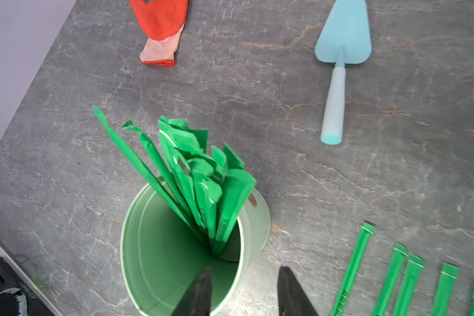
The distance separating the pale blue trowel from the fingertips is 32.0 cm.
